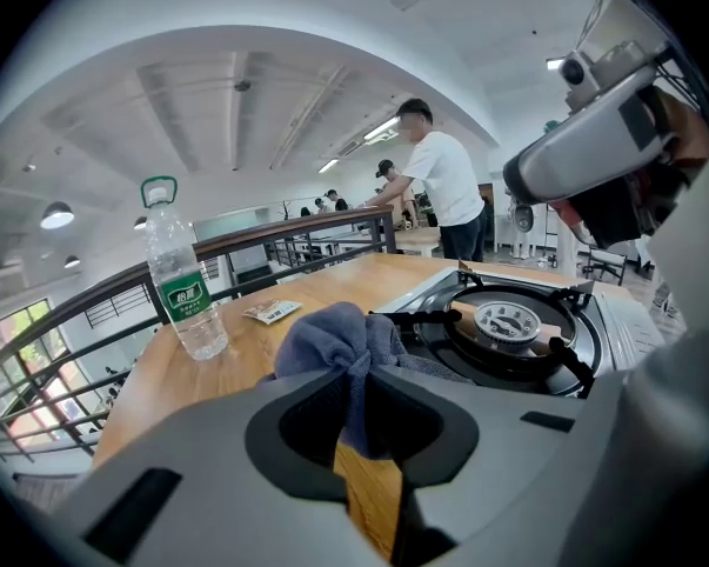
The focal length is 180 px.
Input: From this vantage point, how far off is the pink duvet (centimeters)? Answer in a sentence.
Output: I can't answer that: there isn't a pink duvet in the photo.
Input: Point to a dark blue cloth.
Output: [327, 339]
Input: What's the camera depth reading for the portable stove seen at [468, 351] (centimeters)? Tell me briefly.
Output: Depth: 11.9 cm.
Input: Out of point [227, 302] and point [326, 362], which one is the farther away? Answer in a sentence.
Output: Point [227, 302] is more distant.
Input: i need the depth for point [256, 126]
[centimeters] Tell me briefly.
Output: 272.4 cm or so.
